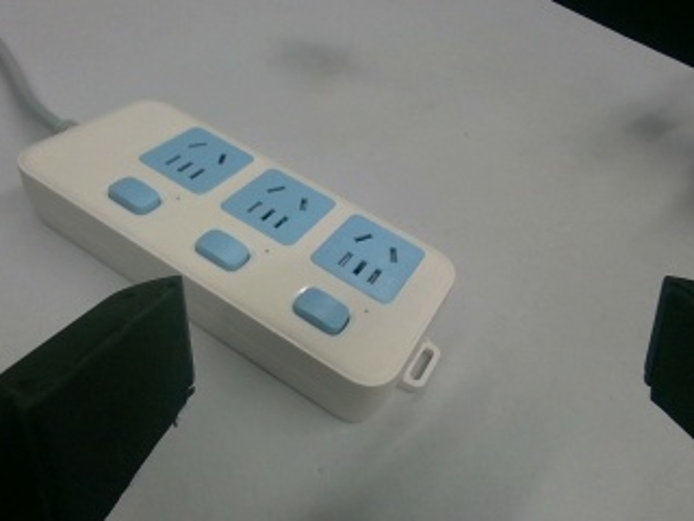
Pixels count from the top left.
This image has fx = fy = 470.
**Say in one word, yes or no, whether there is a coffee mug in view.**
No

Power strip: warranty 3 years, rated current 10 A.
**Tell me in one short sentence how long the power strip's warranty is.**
The power strip's warranty is 3 years.

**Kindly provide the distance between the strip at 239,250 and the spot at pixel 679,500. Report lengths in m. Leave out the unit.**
0.184

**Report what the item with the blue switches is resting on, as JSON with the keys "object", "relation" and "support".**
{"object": "power strip", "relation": "on", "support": "white surface"}

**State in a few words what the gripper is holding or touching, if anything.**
Nothing; the gripper is empty.

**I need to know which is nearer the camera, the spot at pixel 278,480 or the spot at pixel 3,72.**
spot at pixel 278,480

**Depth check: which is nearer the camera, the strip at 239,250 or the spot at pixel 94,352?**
spot at pixel 94,352

